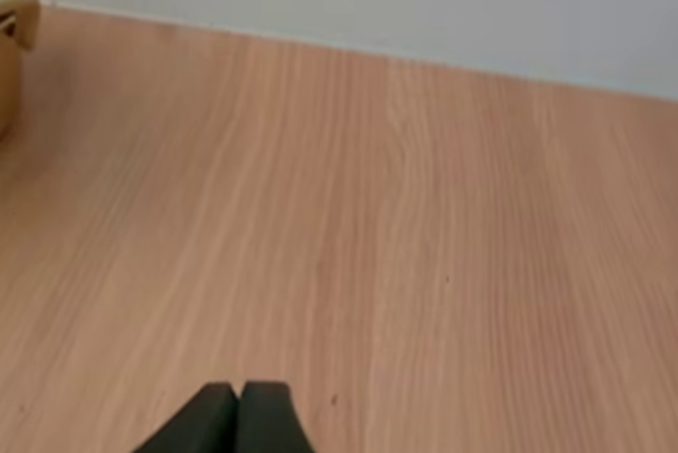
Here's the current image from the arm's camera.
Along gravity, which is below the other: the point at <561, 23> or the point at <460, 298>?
point at <460, 298>
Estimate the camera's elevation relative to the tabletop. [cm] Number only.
21.2
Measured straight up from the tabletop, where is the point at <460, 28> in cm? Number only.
2.6
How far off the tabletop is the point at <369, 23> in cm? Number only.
1.9
